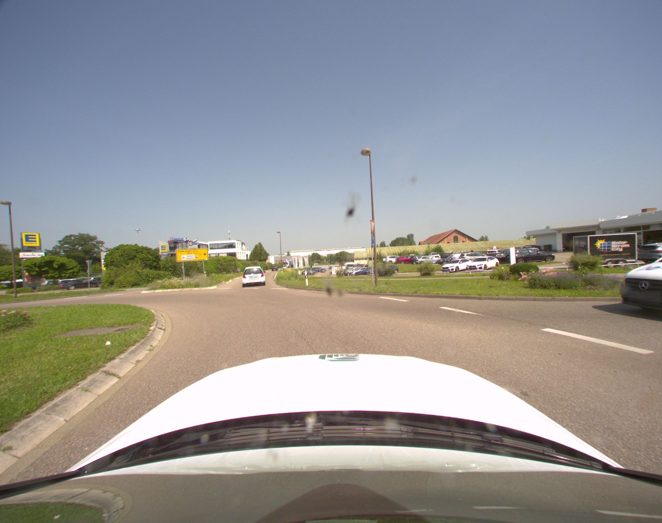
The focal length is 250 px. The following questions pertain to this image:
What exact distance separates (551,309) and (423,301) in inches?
137

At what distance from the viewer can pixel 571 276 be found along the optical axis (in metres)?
9.46

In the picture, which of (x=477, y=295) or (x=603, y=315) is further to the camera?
(x=477, y=295)

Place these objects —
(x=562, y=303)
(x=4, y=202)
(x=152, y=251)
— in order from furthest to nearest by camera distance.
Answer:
1. (x=152, y=251)
2. (x=4, y=202)
3. (x=562, y=303)

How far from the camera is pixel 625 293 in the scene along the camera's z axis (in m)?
6.12

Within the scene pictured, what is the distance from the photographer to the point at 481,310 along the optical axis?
7014 millimetres

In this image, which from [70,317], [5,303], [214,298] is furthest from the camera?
[5,303]

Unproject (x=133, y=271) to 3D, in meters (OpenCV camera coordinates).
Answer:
(-24.01, 1.34, 29.37)

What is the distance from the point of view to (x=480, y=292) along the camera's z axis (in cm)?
928

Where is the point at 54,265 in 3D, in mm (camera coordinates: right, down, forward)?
(-41130, 732, 36238)

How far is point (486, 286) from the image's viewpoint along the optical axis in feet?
37.4

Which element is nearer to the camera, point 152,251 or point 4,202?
point 4,202

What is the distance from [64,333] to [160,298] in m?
10.1

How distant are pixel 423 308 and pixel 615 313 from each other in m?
4.35

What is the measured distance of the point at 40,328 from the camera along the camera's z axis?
6.61 m

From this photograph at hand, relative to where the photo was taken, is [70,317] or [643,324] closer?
[643,324]

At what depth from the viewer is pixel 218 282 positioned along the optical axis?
2416cm

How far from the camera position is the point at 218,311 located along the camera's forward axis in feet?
28.8

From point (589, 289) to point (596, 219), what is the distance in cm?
4467

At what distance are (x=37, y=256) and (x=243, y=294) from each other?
44.5 metres

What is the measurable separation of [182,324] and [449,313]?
24.6ft

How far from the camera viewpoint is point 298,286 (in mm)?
16119

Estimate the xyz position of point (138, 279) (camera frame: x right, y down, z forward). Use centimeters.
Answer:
(-2330, 225, 2922)
